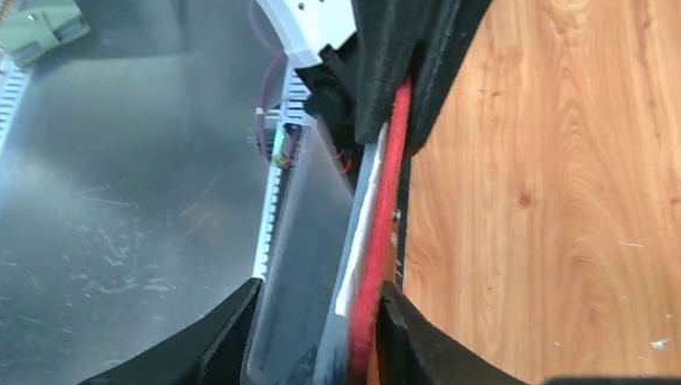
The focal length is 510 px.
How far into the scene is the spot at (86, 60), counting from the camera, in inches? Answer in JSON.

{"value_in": 25.8}

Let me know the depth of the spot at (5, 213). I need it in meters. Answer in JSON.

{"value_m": 0.566}

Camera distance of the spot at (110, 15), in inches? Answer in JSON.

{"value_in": 27.1}

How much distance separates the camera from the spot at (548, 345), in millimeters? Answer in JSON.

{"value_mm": 441}

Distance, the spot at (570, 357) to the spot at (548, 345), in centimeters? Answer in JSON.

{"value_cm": 2.0}

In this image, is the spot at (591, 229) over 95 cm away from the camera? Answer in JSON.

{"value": false}

